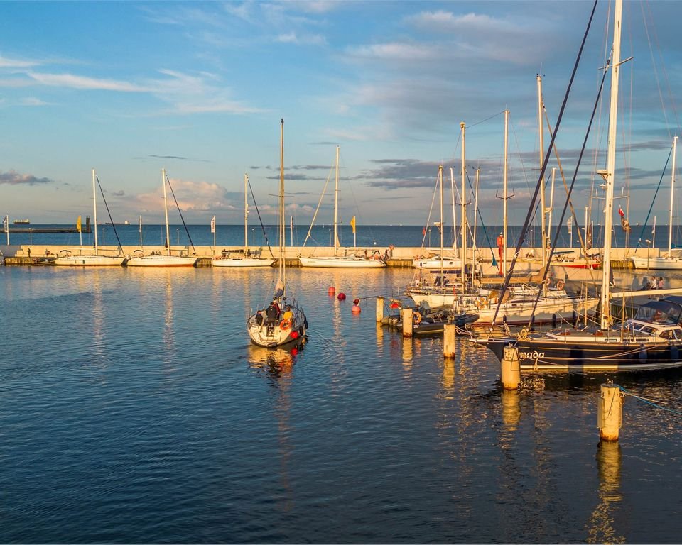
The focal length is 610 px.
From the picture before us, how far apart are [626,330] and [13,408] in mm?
32905

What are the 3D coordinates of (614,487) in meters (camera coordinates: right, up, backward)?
(9.36, -7.36, -20.78)

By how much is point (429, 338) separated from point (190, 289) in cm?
4191

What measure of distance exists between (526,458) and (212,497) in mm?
11856

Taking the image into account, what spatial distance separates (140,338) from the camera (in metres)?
47.3

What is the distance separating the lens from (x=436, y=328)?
48.1 meters

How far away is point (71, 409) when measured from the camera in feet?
96.9

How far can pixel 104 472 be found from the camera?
22062 mm

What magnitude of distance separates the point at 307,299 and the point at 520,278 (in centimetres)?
2357

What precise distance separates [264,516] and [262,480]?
2.64m

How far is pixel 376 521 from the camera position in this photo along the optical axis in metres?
18.5

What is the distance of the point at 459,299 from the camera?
5184 cm

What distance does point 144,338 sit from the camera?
155 feet

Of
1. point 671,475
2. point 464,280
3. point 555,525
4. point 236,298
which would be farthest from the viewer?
point 236,298

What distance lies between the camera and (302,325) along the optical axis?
45.8 metres

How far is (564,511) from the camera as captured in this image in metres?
19.2

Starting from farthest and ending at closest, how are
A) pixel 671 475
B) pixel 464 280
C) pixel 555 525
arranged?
pixel 464 280 > pixel 671 475 > pixel 555 525

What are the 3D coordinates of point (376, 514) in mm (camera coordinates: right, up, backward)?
(1102, -7583, -19016)

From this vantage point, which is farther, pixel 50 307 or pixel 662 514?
pixel 50 307

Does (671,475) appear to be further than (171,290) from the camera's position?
No

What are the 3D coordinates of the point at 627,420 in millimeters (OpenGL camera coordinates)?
(13070, -6753, -27656)

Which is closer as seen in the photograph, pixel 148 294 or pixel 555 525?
pixel 555 525

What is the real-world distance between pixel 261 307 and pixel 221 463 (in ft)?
126
